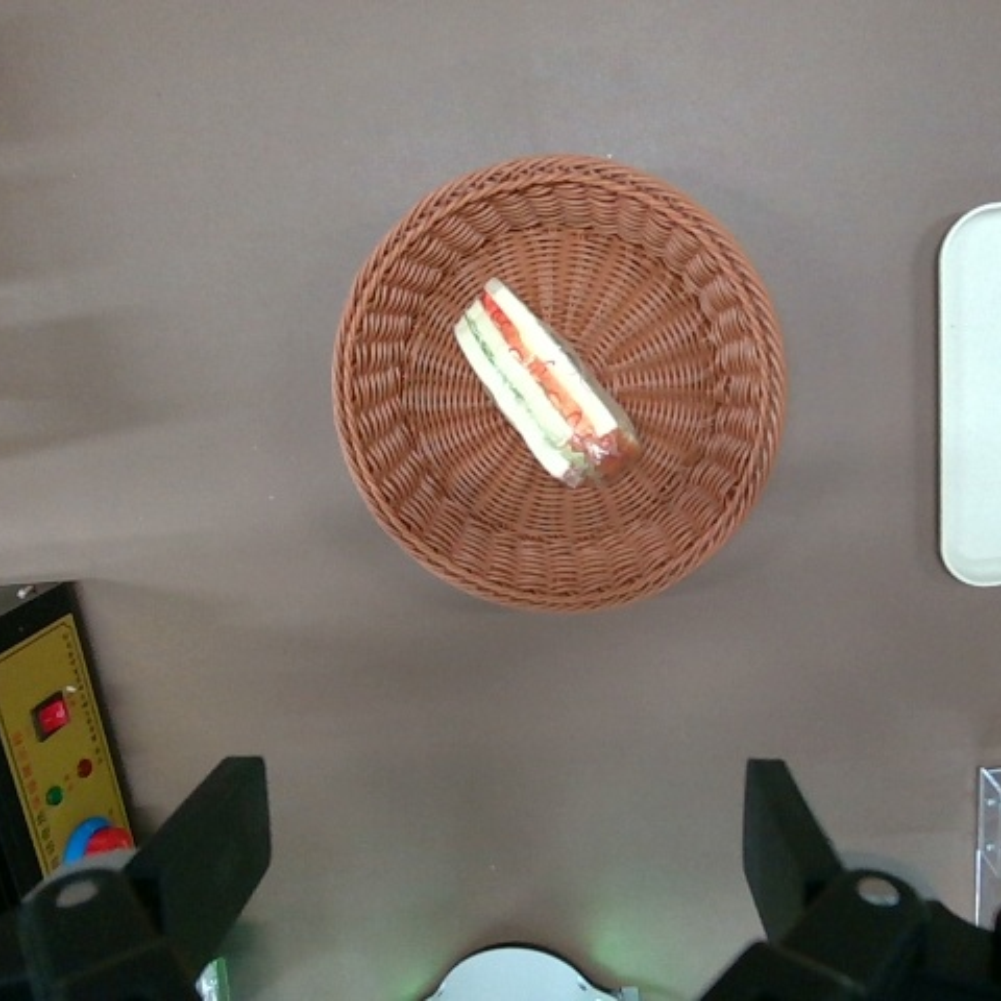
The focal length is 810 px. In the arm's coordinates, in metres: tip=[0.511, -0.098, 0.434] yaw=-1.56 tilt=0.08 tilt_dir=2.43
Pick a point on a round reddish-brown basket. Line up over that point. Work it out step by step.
Round reddish-brown basket: at (639, 280)
Spot straight below the gripper: (576, 485)
Offset right in the image: about 0.039 m
Offset up in the image: about 0.117 m
Image right, in the arm's axes = (cos(yaw), sin(yaw)) = (cos(-1.56), sin(-1.56)) = (0.011, -1.000)
Image up, in the arm's axes = (-sin(yaw), cos(yaw)) = (1.000, 0.011)
Move = offset right * image right + offset up * image up = 0.039 * (0.011, -1.000) + 0.117 * (1.000, 0.011) = (0.117, -0.038) m
Goal = tip + move = (0.511, -0.098) + (0.117, -0.038) = (0.628, -0.136) m
Length of the move = sqrt(0.117^2 + (-0.038)^2) = 0.123 m
Lined up already (within 0.02 m)? 0.123 >= 0.02, so no
